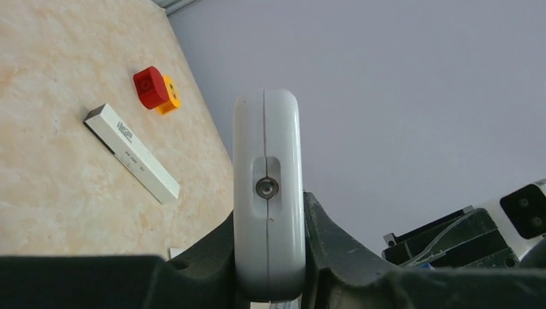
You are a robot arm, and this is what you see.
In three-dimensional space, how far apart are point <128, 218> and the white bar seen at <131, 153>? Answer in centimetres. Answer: 7.9 cm
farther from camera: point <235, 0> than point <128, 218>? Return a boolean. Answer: true
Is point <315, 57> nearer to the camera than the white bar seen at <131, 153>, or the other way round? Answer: the white bar seen at <131, 153>
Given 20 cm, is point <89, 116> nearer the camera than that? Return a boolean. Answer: false
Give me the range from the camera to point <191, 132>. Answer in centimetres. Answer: 68.0 cm
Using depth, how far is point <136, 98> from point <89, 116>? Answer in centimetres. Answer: 13.9 cm
